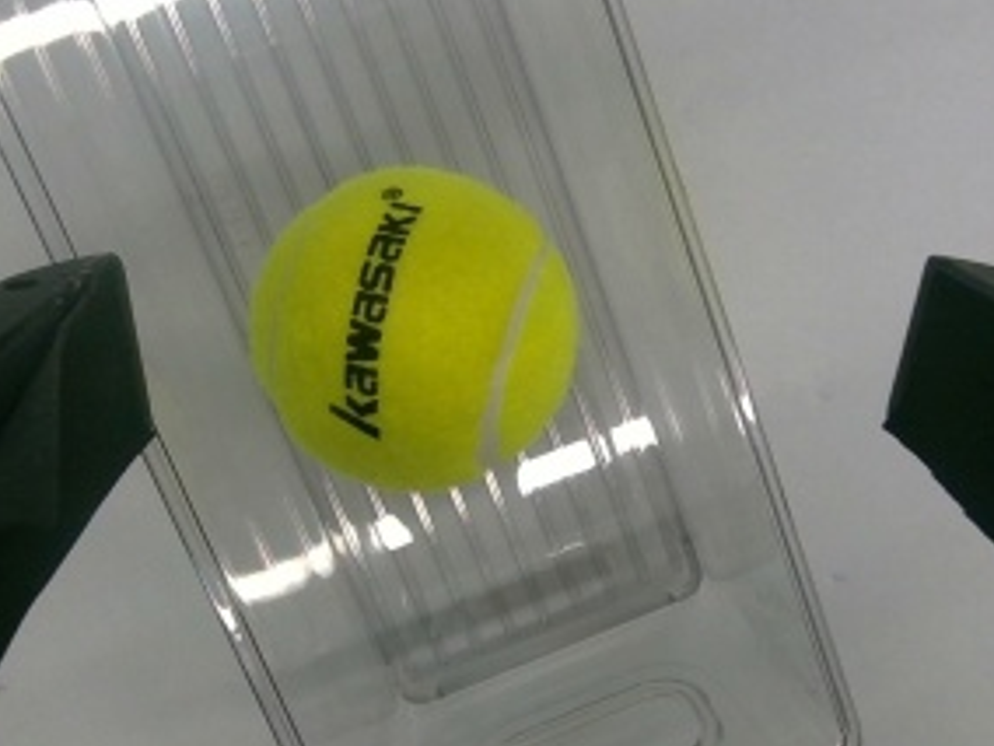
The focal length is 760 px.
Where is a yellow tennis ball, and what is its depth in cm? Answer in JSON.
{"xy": [414, 330], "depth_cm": 13.0}
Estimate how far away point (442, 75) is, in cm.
18.9
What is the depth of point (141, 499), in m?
0.196
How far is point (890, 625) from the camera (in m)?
0.223
